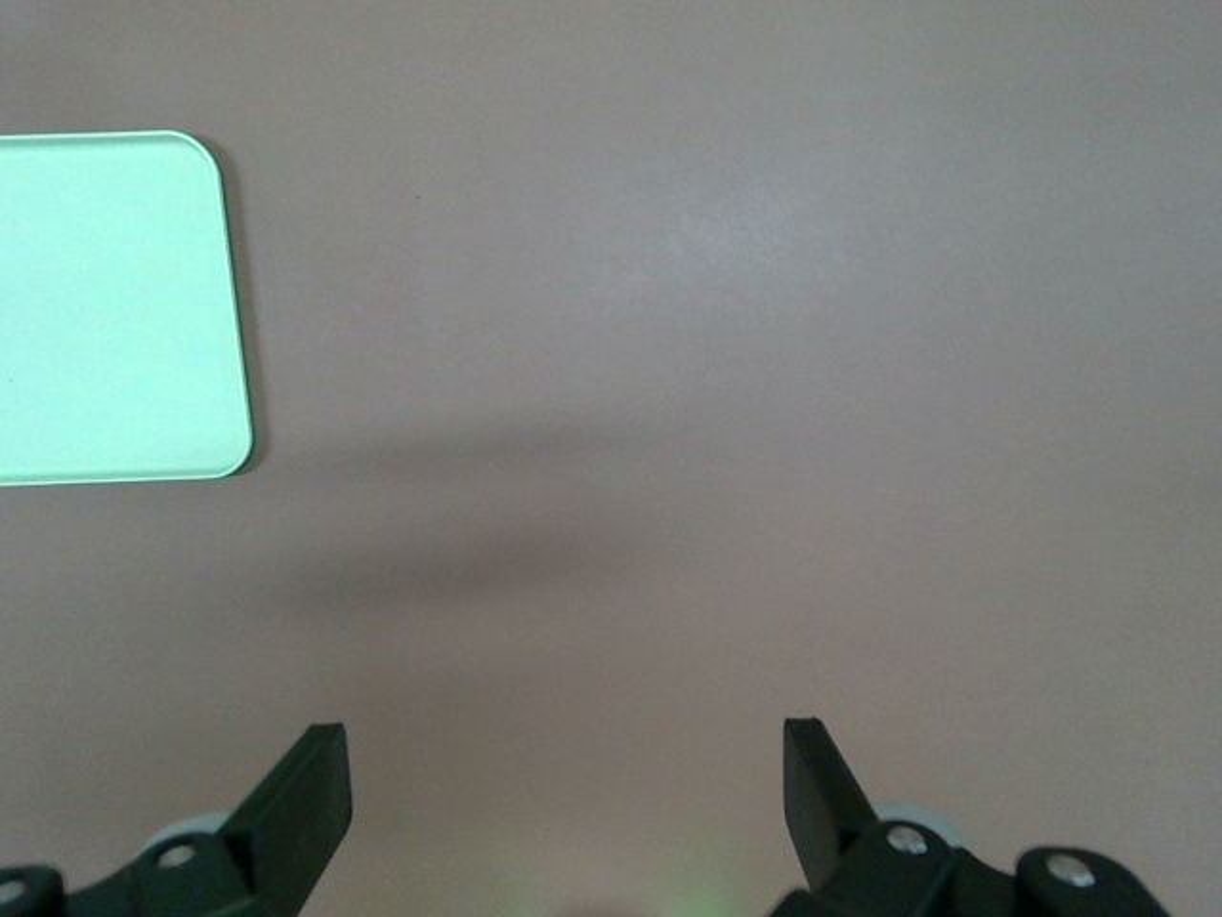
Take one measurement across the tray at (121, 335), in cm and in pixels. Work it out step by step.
True span ≈ 26.8 cm
Edge pixels: (116, 135), (126, 480)
Span in pixels = √((126 - 116)² + (480 - 135)²) = 345 px
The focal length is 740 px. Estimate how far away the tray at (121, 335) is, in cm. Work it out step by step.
Depth = focal length × true span / span in pixels = 740 × 26.8 / 345 = 57.5 cm
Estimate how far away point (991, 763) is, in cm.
64.7
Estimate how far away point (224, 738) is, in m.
0.64
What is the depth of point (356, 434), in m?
0.60
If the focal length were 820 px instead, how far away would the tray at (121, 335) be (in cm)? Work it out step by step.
Depth = focal length × true span / span in pixels = 820 × 26.8 / 345 = 63.7 cm
